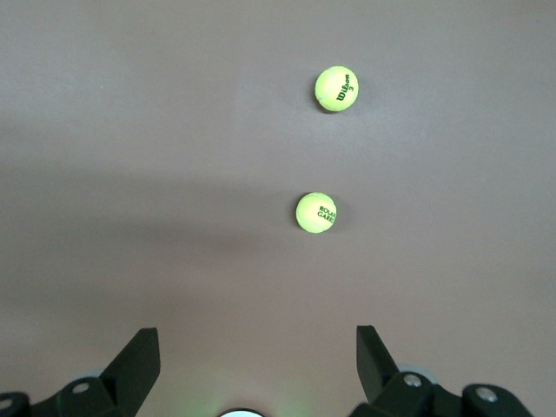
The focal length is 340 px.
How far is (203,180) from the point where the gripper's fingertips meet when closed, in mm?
469

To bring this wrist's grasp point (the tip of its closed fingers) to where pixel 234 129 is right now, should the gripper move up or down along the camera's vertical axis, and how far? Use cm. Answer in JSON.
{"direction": "up", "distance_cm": 19.8}

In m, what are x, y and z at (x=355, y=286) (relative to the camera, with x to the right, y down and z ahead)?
(0.143, 0.144, 0.634)

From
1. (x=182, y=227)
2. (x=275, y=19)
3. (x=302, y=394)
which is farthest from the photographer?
(x=302, y=394)

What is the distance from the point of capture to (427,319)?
2.114 feet

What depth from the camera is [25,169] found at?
1.985ft

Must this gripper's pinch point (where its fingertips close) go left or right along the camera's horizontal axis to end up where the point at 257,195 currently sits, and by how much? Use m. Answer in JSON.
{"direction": "left", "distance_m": 0.030}

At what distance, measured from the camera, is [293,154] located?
58.9 cm

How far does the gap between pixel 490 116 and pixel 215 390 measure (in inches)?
28.89

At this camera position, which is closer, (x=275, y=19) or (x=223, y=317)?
(x=275, y=19)

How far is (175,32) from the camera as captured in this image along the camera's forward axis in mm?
553

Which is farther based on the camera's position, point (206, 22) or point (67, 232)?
point (67, 232)

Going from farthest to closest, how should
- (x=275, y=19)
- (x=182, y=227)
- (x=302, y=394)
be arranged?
1. (x=302, y=394)
2. (x=182, y=227)
3. (x=275, y=19)

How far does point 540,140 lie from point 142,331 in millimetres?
684

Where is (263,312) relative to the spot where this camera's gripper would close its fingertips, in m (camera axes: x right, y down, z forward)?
(-0.021, 0.138, 0.486)

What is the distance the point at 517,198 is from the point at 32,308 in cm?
94.2

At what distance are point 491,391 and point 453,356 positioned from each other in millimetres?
675

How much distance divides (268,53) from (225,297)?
44.6 cm

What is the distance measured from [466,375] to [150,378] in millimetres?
727

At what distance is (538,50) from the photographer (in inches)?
21.44

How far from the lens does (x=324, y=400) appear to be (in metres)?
0.686

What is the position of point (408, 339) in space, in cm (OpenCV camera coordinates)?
(25.2, 25.3, 65.4)

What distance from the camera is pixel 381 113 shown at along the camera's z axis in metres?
0.571

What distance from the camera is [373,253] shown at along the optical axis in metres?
0.621

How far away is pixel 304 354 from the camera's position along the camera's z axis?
666 mm

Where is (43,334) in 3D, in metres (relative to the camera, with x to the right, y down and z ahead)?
(-0.479, 0.253, 0.672)

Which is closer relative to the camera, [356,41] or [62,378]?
[356,41]
